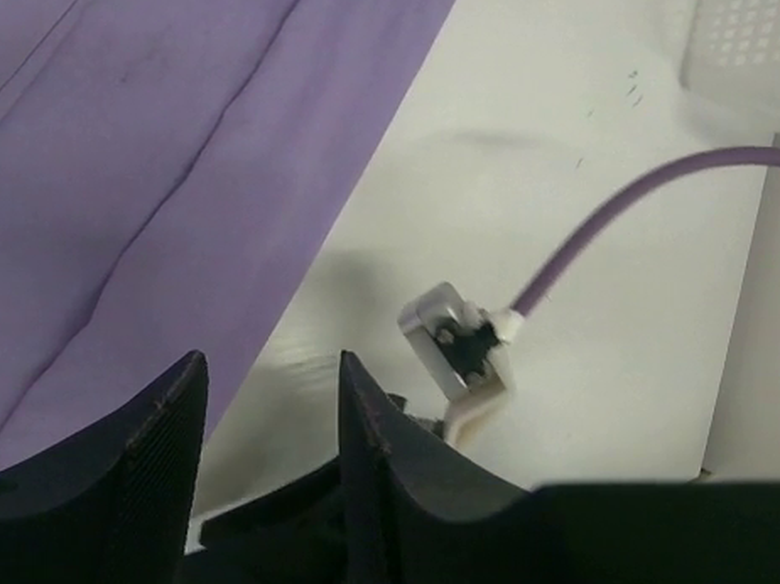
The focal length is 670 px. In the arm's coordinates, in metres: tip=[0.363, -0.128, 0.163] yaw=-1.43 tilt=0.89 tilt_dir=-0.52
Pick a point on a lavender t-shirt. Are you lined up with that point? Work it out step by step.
Lavender t-shirt: at (59, 132)
Where the gripper would land, going straight down: (56, 262)
Error right in the image ≈ 0.004 m
Error up in the image ≈ 0.051 m
Image right, in the arm's axes = (cos(yaw), sin(yaw)) = (cos(-1.43), sin(-1.43)) = (0.140, -0.990)
Image up, in the arm's axes = (-sin(yaw), cos(yaw)) = (0.990, 0.140)
Move = error right · image right + error up · image up = 0.004 · (0.140, -0.990) + 0.051 · (0.990, 0.140) = (0.051, 0.003) m
Target = tip + move = (0.363, -0.128) + (0.051, 0.003) = (0.414, -0.125) m
Length of the move = √(0.051² + 0.003²) = 0.051 m
Lined up (within 0.02 m)? 0.051 ≥ 0.02, so no
